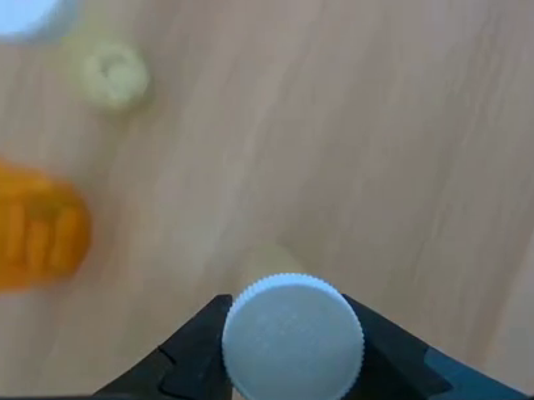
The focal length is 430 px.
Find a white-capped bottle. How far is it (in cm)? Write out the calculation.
Pixel: (294, 344)
Endpoints: (233, 301), (350, 388)
Span in pixels = √((350 − 233)² + (388 − 301)²) = 146 px
Physical span ≈ 2.7 cm
Depth = focal length × physical span / span in pixels = 430 × 2.7 / 146 = 8.0 cm
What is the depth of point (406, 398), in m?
0.063
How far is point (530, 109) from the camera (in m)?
0.135
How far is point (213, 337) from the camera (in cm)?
7.9
